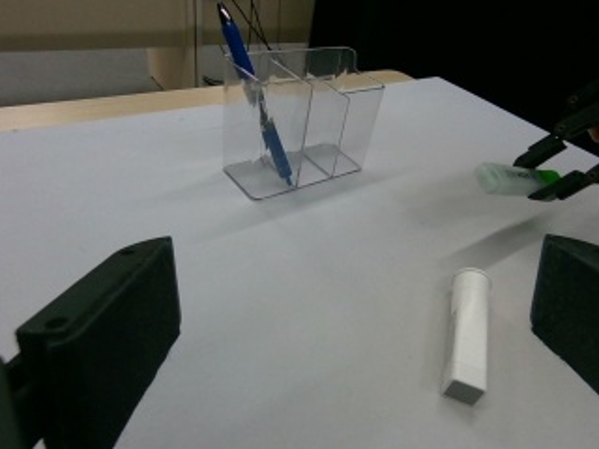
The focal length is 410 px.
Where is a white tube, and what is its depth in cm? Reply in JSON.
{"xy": [465, 367], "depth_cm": 22.1}
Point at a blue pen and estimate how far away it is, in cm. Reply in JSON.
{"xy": [231, 32], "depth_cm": 29.5}
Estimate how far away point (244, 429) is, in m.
0.196
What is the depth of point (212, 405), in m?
0.202
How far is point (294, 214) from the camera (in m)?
0.334
